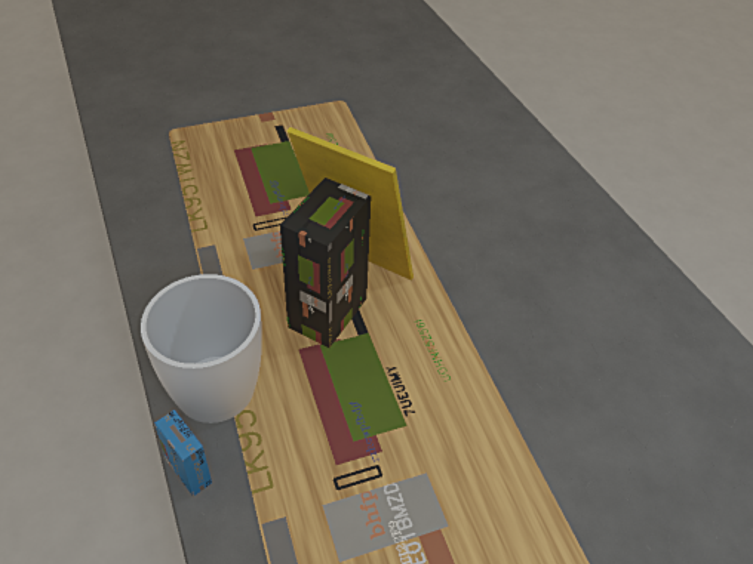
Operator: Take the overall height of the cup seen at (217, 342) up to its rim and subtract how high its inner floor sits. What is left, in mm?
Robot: Around 103 mm.
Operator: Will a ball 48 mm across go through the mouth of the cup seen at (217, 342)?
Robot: Yes.
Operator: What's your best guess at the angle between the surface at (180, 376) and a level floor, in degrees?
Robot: Around 88 deg.
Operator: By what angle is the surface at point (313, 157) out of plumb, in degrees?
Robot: Around 18 deg.
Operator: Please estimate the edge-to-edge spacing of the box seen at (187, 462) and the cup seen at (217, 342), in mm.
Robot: Around 15 mm.
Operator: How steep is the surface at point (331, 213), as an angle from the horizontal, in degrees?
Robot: Around 0 deg.
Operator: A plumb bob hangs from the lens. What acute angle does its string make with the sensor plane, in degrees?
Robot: Around 49 deg.
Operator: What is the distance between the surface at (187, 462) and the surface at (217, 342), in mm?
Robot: Around 144 mm.
